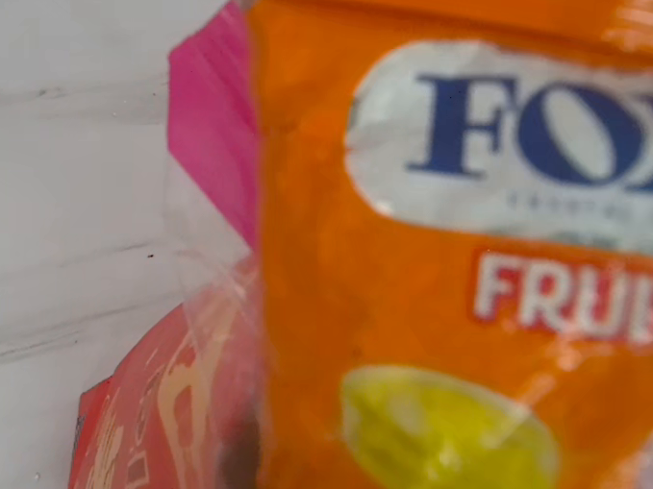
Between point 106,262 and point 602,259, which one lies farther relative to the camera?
point 106,262

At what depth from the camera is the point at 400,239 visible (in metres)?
0.066

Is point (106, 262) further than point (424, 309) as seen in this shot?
Yes

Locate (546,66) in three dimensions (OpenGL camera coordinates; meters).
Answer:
(0.020, 0.016, -0.066)

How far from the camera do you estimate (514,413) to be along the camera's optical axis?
65 mm

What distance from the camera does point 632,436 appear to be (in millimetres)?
65

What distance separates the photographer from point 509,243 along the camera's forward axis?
0.213 feet

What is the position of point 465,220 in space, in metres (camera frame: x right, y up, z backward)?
(0.013, 0.002, -0.065)

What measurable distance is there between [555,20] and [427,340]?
31 mm

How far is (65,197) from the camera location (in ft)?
1.143

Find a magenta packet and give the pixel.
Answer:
(205, 117)

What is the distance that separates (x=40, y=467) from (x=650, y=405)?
30.4 centimetres

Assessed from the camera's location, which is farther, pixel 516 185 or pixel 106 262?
pixel 106 262

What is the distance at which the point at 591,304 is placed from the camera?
6.5 cm

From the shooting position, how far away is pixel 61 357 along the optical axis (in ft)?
1.052

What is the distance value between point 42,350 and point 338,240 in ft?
0.970

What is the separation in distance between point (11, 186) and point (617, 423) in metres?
0.342

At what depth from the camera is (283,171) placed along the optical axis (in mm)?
70
